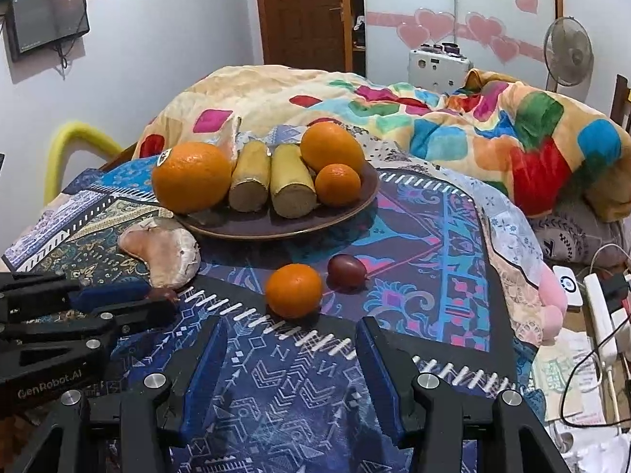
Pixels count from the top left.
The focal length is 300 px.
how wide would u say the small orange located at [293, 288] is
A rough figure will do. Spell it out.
Three centimetres

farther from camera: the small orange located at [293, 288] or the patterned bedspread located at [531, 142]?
The patterned bedspread

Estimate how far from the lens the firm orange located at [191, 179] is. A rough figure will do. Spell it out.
Twenty-one centimetres

